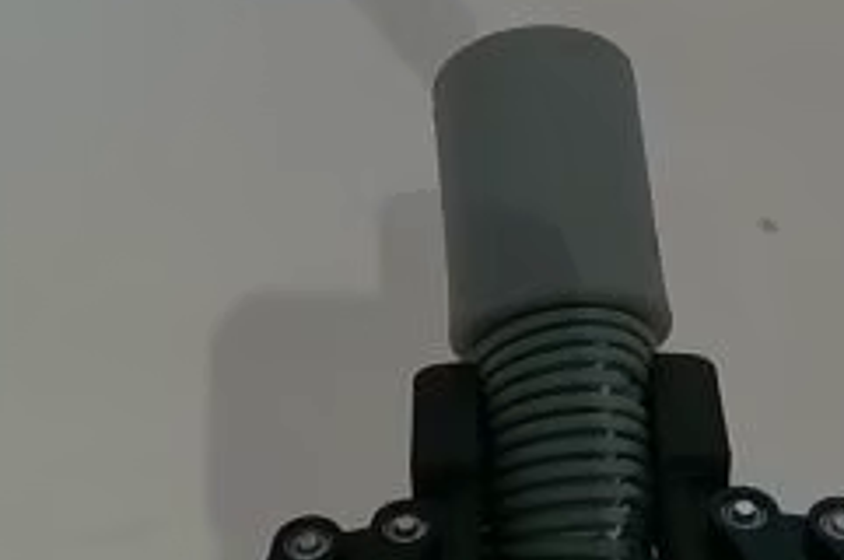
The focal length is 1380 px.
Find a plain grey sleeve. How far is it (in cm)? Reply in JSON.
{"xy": [548, 176], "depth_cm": 17.2}
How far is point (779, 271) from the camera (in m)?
0.37
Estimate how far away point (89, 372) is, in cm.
28.4
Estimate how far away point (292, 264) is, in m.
0.31
